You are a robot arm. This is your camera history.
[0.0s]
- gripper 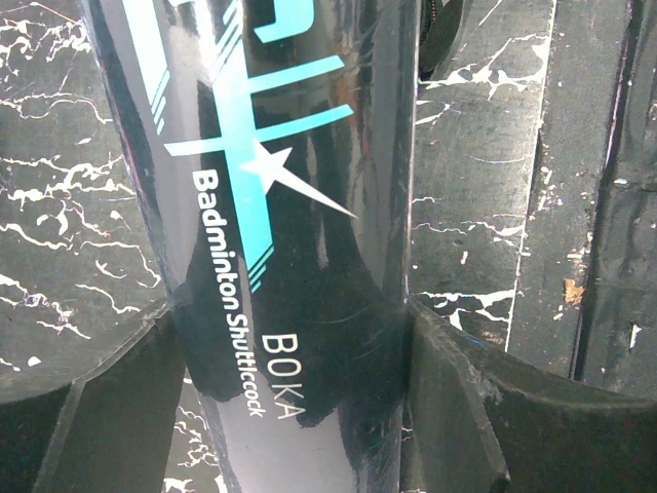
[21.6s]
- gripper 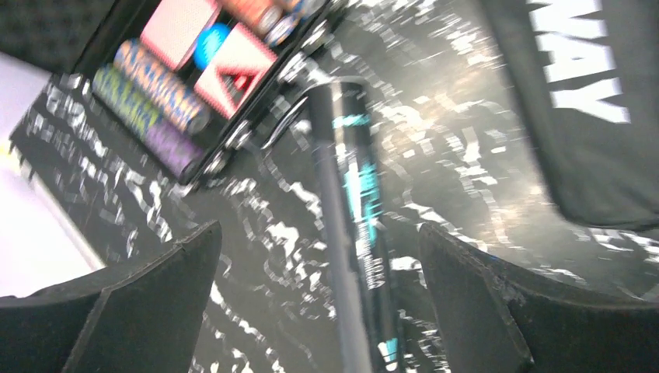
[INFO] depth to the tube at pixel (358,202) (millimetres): 324
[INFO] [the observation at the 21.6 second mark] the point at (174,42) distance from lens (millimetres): 409
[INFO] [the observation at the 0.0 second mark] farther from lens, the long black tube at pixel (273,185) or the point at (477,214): point at (477,214)
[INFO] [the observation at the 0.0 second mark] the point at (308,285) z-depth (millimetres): 91
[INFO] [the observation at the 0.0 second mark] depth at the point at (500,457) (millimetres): 76
